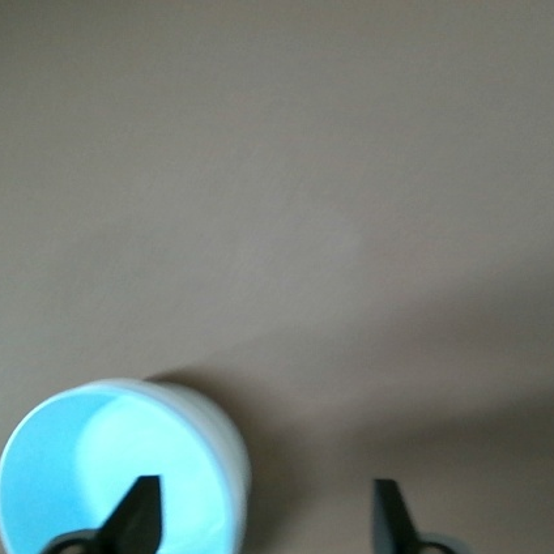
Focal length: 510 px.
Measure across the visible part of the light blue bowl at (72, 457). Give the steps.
True size ≈ 12.0 cm
Edge pixels: (16, 429), (238, 552)
Size in the image = √((238 − 16)² + (552 − 429)²) = 254 px
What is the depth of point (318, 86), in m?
0.262
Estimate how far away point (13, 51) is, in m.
0.296
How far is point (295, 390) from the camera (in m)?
0.273
